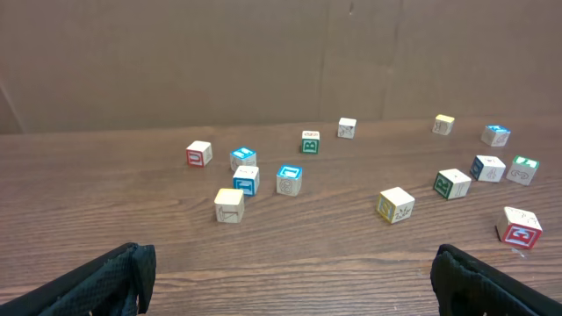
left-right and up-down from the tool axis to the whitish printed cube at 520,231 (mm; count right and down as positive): [266, 139]
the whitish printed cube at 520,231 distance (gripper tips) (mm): 349
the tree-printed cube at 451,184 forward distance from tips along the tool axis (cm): 26
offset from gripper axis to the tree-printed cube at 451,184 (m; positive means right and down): [0.23, 0.13]
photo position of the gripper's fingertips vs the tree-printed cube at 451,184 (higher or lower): lower
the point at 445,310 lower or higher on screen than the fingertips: lower
